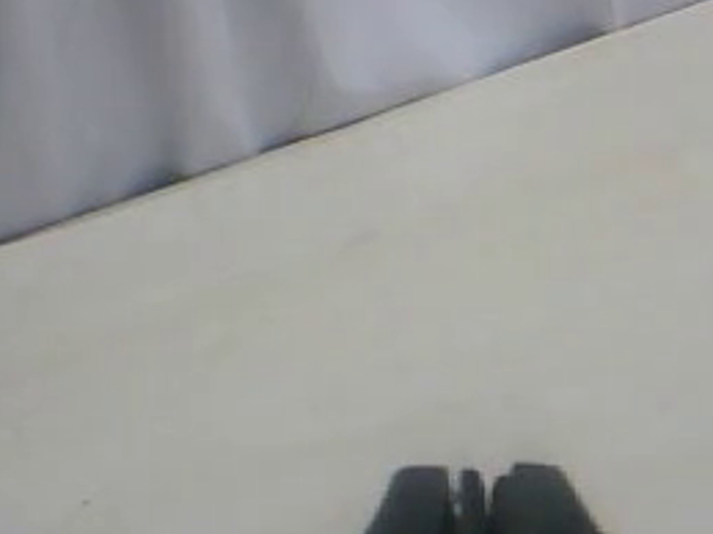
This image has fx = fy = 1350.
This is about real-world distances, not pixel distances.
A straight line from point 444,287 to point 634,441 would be 13.7 cm long.
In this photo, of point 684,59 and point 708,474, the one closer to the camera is point 708,474.
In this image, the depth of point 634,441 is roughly 44.0 cm.
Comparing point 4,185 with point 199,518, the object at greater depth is point 4,185.
